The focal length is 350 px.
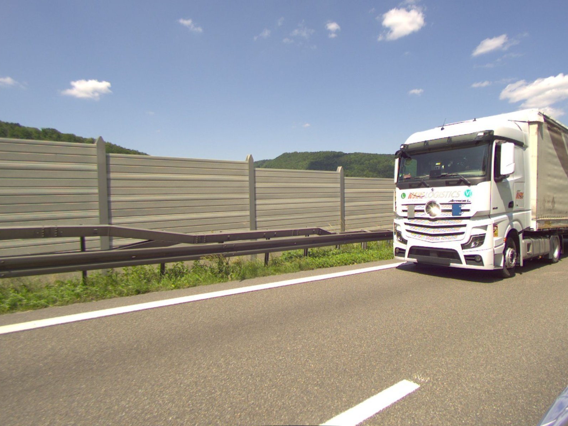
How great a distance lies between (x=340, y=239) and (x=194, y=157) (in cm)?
464

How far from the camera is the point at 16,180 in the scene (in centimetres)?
725

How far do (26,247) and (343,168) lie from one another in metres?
9.60

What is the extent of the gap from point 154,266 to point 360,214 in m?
8.48

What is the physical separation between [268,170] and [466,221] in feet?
19.1

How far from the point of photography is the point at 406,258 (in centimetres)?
880

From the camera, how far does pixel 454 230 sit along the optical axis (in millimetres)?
7770

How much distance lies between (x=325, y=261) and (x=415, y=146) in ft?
12.1

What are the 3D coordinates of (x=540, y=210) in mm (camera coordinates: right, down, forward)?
(6723, -53, 8972)

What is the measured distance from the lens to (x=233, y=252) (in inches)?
315

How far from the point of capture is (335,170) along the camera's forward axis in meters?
12.8

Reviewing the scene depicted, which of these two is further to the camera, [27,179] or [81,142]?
[81,142]

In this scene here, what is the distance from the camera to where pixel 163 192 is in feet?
29.6

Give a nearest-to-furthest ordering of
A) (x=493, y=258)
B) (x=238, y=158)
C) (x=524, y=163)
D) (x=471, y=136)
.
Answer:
(x=493, y=258), (x=471, y=136), (x=524, y=163), (x=238, y=158)

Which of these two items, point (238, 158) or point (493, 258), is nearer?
point (493, 258)

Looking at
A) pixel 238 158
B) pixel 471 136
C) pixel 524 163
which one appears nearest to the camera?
pixel 471 136

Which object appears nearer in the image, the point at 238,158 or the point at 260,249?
the point at 260,249

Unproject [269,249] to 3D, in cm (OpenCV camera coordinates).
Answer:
(-34, 84, 865)

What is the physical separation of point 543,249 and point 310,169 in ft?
23.3

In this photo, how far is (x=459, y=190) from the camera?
7.68 m

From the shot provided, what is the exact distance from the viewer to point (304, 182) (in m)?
11.9

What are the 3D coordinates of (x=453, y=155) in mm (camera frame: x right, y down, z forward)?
(4768, -1557, 9705)

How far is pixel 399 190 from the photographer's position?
358 inches
